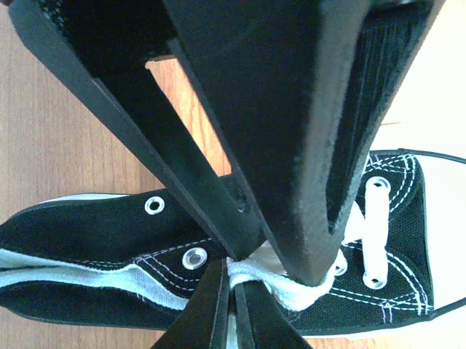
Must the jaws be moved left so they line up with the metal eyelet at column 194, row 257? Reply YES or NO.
YES
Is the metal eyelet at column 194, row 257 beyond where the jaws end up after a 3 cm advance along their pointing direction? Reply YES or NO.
NO
